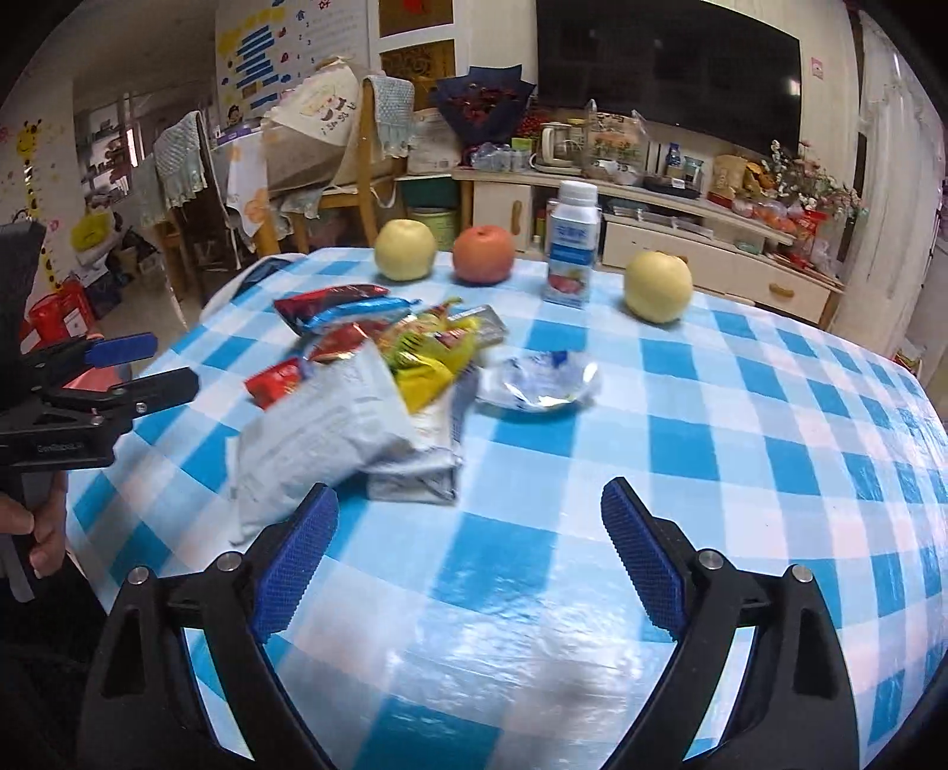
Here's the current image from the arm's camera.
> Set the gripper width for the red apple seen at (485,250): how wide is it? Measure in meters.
0.073m
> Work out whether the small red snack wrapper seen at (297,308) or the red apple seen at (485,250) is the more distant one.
the red apple
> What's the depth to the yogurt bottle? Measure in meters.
0.329m
